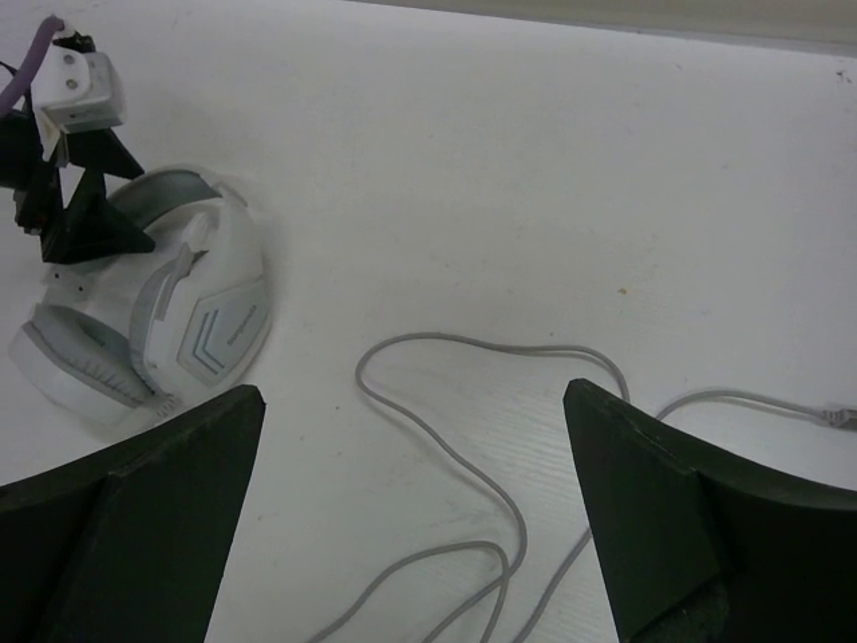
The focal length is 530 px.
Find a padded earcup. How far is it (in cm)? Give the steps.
Pixel: (82, 344)
Opposite edges: (33, 315), (145, 384)
Span in pixels = sqrt((145 - 33)^2 + (384 - 315)^2) = 132 px
Actual span ≈ 9.3 cm
Distance = focal length * actual span / span in pixels = 530 * 9.3 / 132 = 37.3 cm
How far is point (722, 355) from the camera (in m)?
0.376
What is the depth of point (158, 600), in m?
0.093
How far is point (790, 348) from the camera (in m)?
0.370
